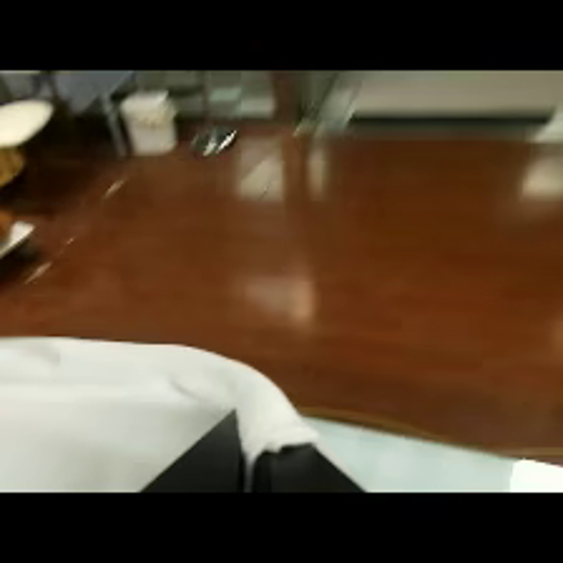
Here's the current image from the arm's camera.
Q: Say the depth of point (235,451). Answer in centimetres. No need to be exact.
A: The camera is 16 centimetres from point (235,451).
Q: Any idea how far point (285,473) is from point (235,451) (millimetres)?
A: ~19 millimetres
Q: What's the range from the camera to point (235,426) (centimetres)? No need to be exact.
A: The depth is 18 centimetres.
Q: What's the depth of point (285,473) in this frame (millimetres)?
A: Looks like 144 millimetres.
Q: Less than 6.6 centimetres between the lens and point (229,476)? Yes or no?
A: No
